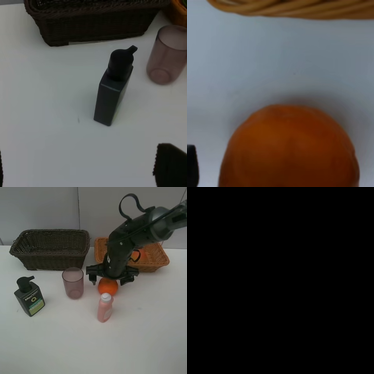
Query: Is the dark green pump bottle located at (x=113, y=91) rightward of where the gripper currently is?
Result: Yes
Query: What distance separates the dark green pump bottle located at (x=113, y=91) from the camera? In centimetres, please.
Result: Maybe 30.7 centimeters.
